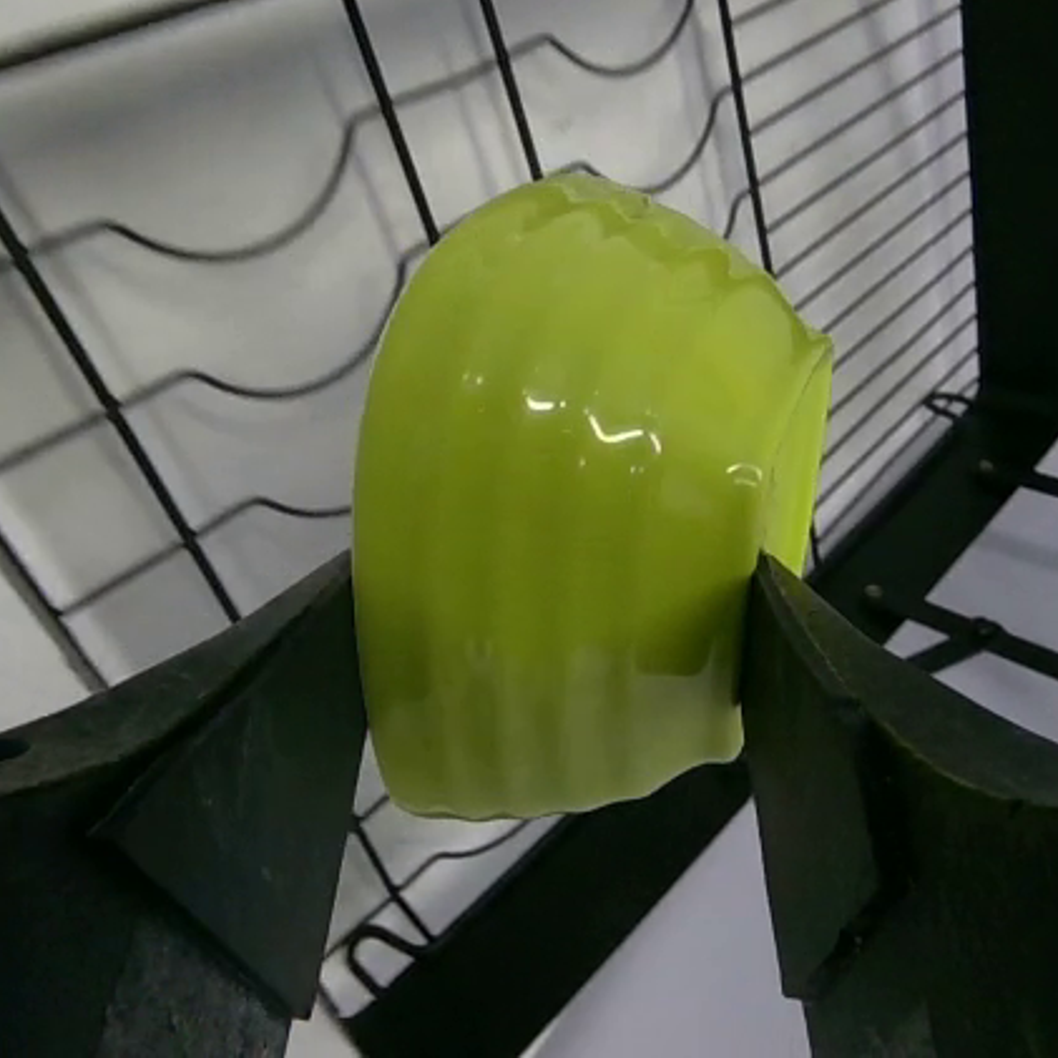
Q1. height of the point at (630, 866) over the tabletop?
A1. 1.6 inches

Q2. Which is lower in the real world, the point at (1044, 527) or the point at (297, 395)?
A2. the point at (297, 395)

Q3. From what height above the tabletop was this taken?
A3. 9.5 inches

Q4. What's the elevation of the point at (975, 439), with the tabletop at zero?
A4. 0.6 inches

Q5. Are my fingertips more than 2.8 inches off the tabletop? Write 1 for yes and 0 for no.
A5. 1

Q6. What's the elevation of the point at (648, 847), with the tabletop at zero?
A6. 1.6 inches

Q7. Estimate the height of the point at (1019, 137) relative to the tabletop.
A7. 1.0 inches

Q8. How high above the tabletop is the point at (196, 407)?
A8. 0.0 inches

